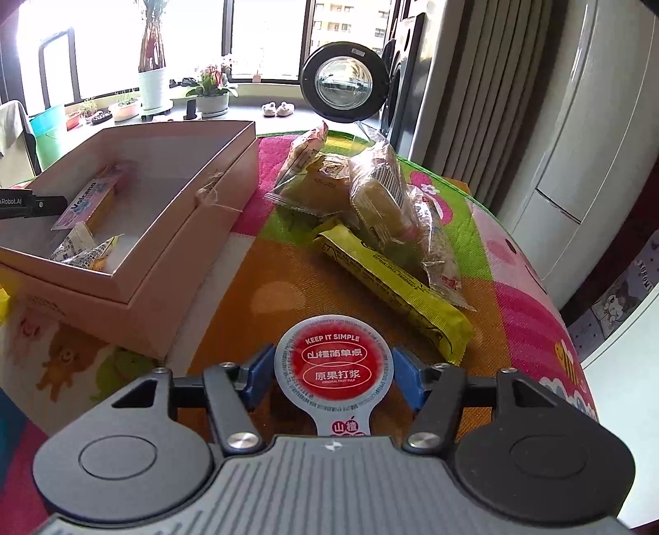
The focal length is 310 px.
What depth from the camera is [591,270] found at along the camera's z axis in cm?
64.0

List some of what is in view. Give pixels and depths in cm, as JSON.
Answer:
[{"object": "box", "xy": [181, 231], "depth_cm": 15.3}, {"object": "red-lidded fruit cup", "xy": [335, 364], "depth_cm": 12.3}, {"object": "mat", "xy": [255, 272], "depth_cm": 20.9}]

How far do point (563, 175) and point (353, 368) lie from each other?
0.68 metres

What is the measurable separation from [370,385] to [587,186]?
27.01 inches

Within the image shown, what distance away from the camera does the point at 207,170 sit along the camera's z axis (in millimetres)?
176

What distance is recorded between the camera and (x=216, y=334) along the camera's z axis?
17.2 centimetres

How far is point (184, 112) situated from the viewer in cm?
194.9

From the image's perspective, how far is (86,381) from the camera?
0.13 m

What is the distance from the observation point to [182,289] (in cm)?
16.5

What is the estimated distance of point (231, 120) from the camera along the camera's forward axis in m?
0.24

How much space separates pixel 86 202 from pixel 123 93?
125.14 inches

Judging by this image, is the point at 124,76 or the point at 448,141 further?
the point at 124,76

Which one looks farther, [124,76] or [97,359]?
[124,76]

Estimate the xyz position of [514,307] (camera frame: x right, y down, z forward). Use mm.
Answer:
(142, 23, 212)

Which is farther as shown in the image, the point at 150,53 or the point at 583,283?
the point at 150,53

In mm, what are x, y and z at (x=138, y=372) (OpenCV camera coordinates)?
(-113, 54, 146)

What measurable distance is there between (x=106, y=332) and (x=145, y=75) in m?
2.60

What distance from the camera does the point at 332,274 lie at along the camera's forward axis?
0.21 metres
